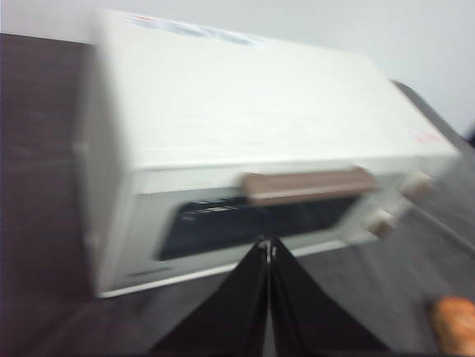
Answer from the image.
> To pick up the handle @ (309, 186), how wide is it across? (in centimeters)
The span of the handle @ (309, 186) from edge to edge is 2.4 cm.
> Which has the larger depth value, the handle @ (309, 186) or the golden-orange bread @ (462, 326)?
Of the handle @ (309, 186) and the golden-orange bread @ (462, 326), the more remote from the camera is the golden-orange bread.
